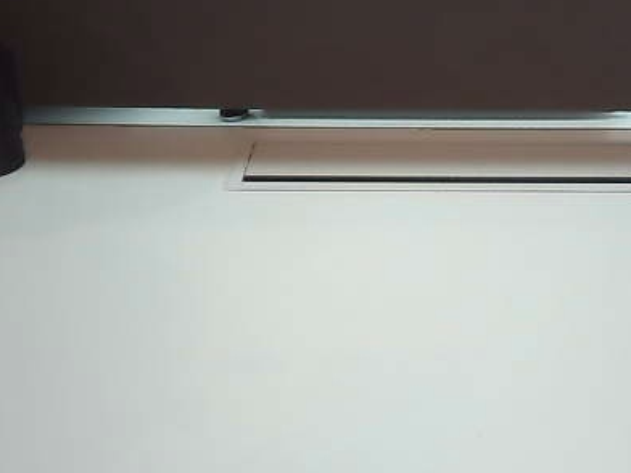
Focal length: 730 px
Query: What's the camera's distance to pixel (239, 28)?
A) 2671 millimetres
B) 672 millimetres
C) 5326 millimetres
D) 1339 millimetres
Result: B)
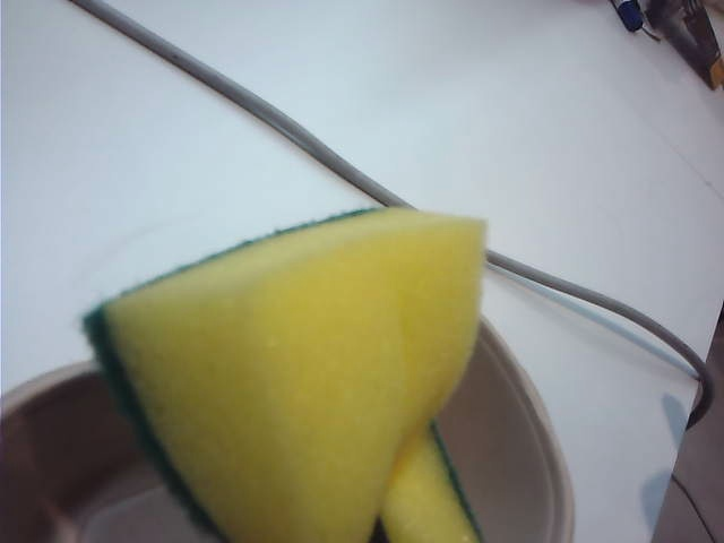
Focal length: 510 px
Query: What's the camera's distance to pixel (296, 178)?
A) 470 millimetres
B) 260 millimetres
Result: B)
